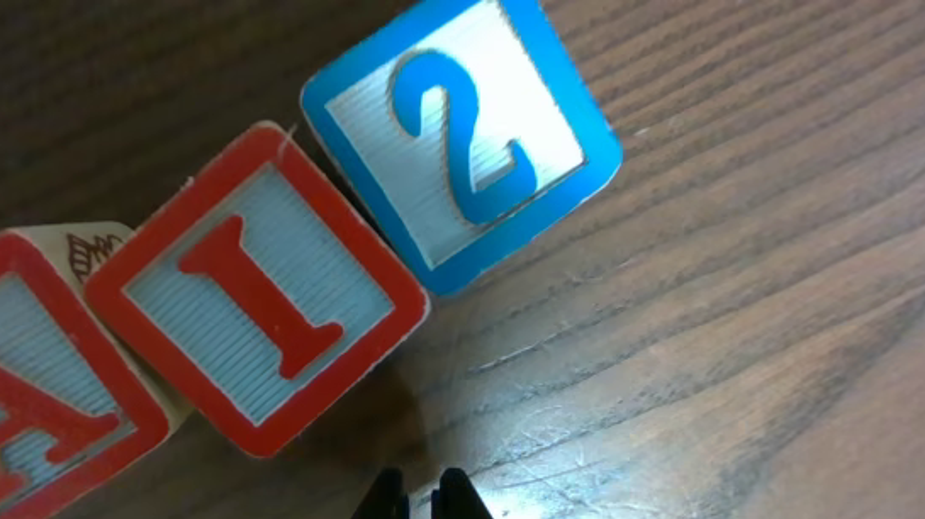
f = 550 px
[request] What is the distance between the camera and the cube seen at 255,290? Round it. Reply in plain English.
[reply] Its depth is about 6 cm.
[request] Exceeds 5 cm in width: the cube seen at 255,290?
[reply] nope
